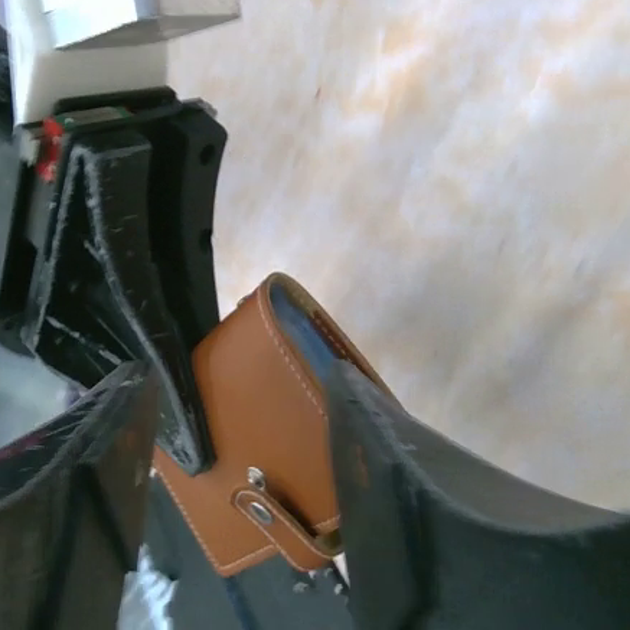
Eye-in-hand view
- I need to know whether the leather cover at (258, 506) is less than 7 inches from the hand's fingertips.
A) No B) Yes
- B) Yes
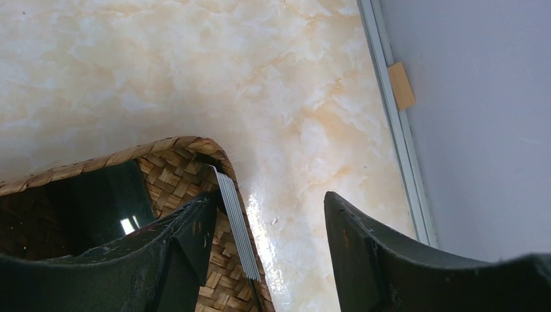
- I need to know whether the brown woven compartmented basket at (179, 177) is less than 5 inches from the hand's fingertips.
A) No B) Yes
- B) Yes
